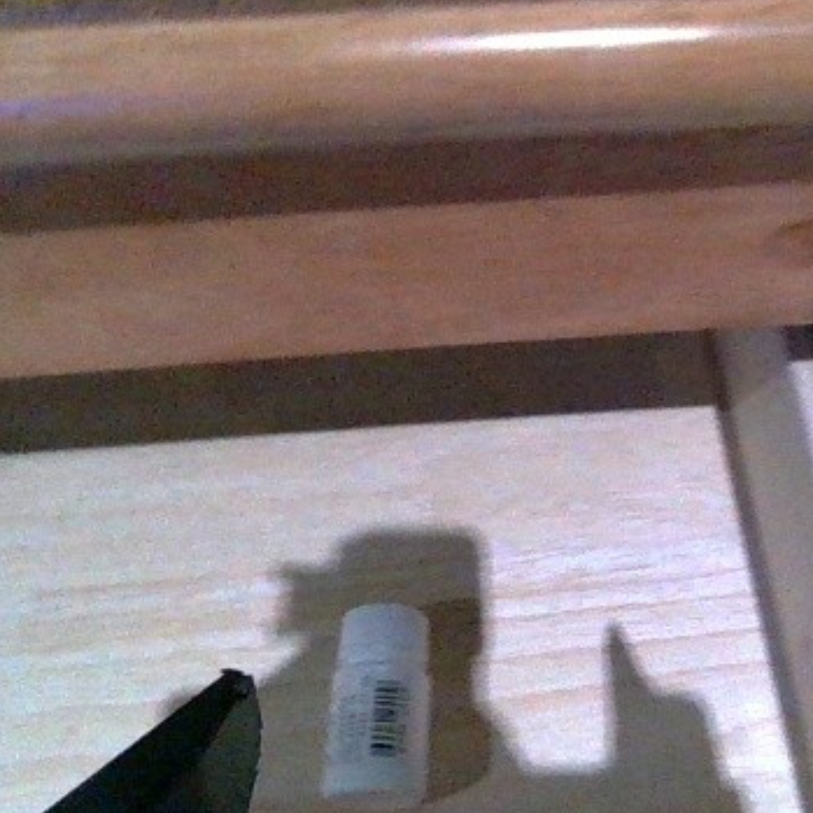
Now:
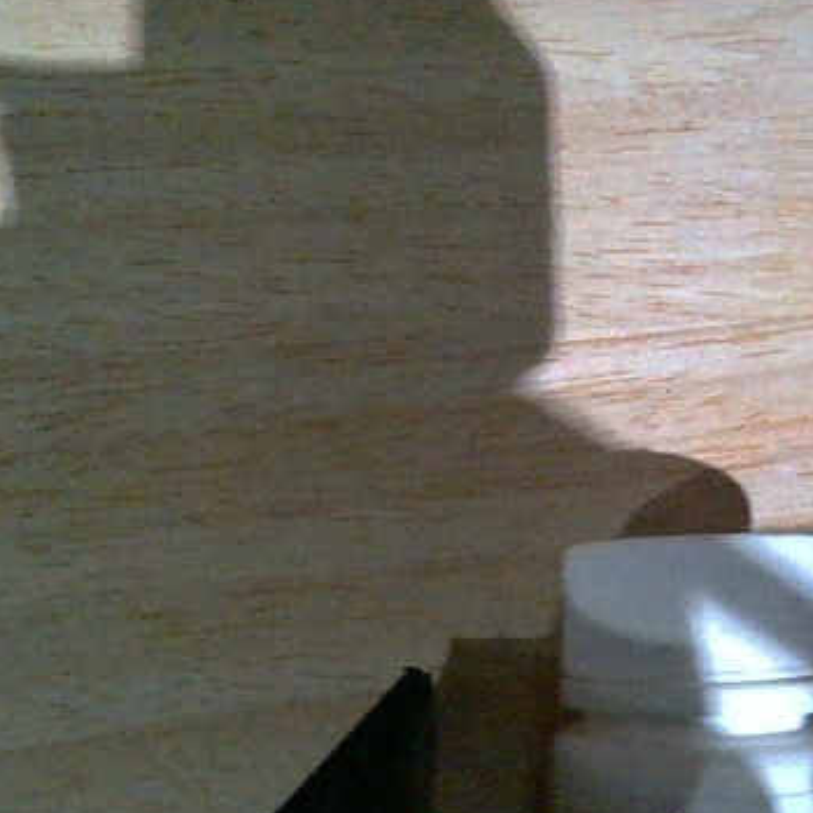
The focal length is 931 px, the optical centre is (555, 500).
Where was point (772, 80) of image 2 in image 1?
[438, 484]
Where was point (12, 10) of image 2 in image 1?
[188, 475]
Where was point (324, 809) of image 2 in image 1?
on the gripper
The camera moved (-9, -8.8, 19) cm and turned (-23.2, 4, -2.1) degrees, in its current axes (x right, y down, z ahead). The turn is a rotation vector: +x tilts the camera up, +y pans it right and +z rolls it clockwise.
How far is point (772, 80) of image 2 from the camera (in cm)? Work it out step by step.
Same point in image 1: (438, 484)
Lens distortion: small
Corrected for the turn = (438, 484) rotated by (23.2, -4, 2.1) degrees = (364, 73)
Parallax in x = 364 − 772 = -408 px
Pixels from centre = 364 − 555 = -191 px
Depth = (focal length × move right − pixels from centre × move ahead) ÷ parallax = (931 × (-9) − (-191) × 19) ÷ (-408) = (-8379 − (-3629)) ÷ (-408) = -4750 ÷ (-408) = 11.6 cm
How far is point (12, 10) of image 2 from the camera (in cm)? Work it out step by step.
Same point in image 1: (188, 475)
Lens distortion: small
Corrected for the turn = (188, 475) rotated by (23.2, -4, 2.1) degrees = (75, 45)
Parallax in x = 75 − 12 = 63 px
Pixels from centre = 75 − 555 = -480 px
Depth = (focal length × move right − pixels from centre × move ahead) ÷ parallax = (931 × (-9) − (-480) × 19) ÷ 63 = (-8379 − (-9120)) ÷ 63 = 741 ÷ 63 = 11.8 cm
